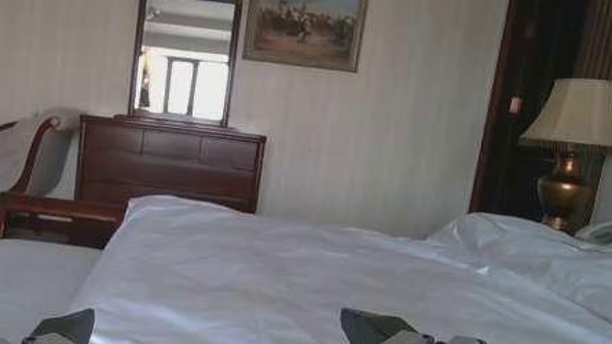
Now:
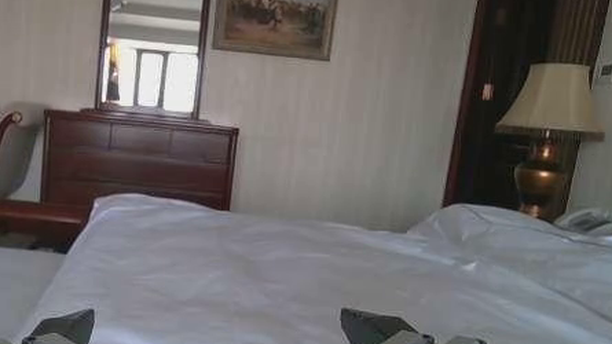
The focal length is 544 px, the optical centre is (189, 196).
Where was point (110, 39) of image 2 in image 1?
[144, 47]
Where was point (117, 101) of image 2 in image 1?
[149, 107]
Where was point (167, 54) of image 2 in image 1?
[198, 62]
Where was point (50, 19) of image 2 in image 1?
[87, 29]
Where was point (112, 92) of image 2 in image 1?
[144, 99]
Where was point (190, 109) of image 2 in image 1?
[219, 117]
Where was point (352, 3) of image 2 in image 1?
[381, 16]
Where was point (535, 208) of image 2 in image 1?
[558, 220]
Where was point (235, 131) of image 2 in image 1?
[263, 139]
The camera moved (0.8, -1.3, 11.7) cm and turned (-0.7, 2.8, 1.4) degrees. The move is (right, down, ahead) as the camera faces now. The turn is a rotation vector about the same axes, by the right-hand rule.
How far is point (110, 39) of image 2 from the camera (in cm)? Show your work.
Match in image 1: (144, 47)
Lens distortion: small
Corrected for the turn = (144, 47) rotated by (0.7, -2.8, -1.4) degrees = (113, 40)
Parallax in x = 113 - 110 = 3 px, too small to triangulate
Estimated depth: about 351.1 cm
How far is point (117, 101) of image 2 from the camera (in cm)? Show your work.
Match in image 1: (149, 107)
Lens distortion: small
Corrected for the turn = (149, 107) rotated by (0.7, -2.8, -1.4) degrees = (120, 101)
Parallax in x = 120 - 117 = 3 px, too small to triangulate
Estimated depth: about 357.7 cm
